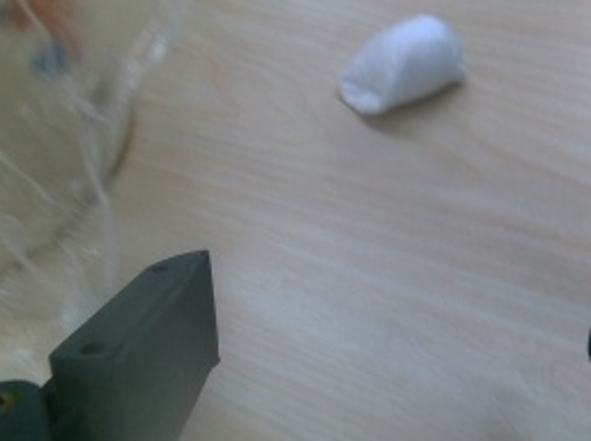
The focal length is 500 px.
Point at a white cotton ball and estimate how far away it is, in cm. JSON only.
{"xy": [405, 65], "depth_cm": 17.8}
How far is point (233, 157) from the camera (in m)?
0.185
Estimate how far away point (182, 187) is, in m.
0.180
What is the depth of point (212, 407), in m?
0.141
